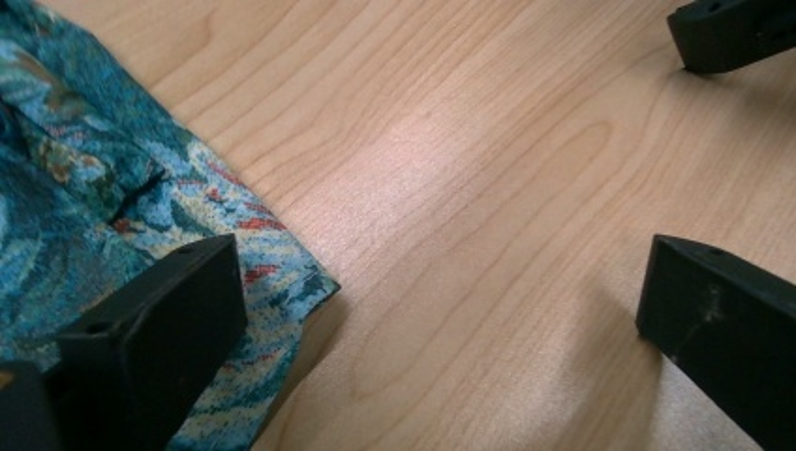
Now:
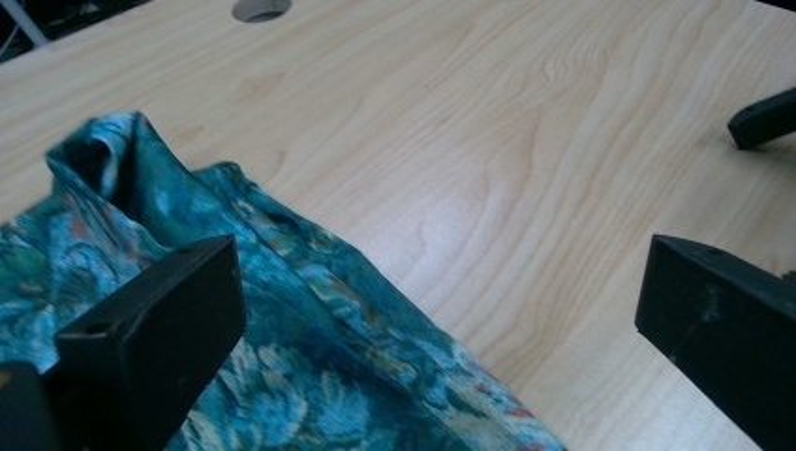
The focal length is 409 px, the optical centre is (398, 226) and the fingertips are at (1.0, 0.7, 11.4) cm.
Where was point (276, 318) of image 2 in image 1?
out of view
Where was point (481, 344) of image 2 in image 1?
[258, 148]
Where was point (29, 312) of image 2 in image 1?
out of view
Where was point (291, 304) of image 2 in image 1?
out of view
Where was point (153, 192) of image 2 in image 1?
out of view
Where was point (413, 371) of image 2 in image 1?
[100, 165]
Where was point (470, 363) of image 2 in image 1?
[209, 166]
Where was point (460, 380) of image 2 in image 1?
[191, 189]
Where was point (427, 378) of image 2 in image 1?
[132, 182]
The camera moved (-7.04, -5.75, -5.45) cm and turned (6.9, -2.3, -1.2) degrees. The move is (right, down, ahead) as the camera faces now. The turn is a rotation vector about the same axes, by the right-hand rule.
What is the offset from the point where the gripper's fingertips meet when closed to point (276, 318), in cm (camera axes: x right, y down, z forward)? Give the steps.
Same point in image 1: out of view, so can't triangulate
Depth: about 15.4 cm
Right of the camera = (x - centre x) * depth / focal length = (276 - 398) * 15.4 / 409 = -4.6 cm
Down from the camera = (y - centre y) * depth / focal length = (318 - 226) * 15.4 / 409 = 3.5 cm
Offset = (right, down, depth) - fingertips = (-4.6, 3.5, 15.4) - (1.0, 0.7, 11.4) = (-5.6, 2.8, 4.0) cm
Would closing now pinch that exact spot? no
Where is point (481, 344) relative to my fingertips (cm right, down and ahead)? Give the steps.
Same point in image 1: (258, 148)
Lens distortion: small
Corrected for the turn = (258, 148) rotated by (-6.9, 2.3, 1.2) degrees = (279, 196)
Disparity in x = 279 - 481 = -202 px
Pixels from centre = 279 - 398 = -119 px
Depth = (focal length * move right - pixels from centre * move ahead) / disparity = (409 * (-7.04) - (-119) * (-5.45)) / (-202) = (-2879.36 - 648.55) / (-202) = -3527.91 / (-202) = 17.5 cm
Right of the camera = (x - centre x) * depth / focal length = (481 - 398) * 17.5 / 409 = 3.6 cm
Down from the camera = (y - centre y) * depth / focal length = (344 - 226) * 17.5 / 409 = 5.0 cm
Offset = (right, down, depth) - fingertips = (3.6, 5.0, 17.5) - (1.0, 0.7, 11.4) = (2.6, 4.3, 6.1) cm
Would closing now pinch that exact spot? no
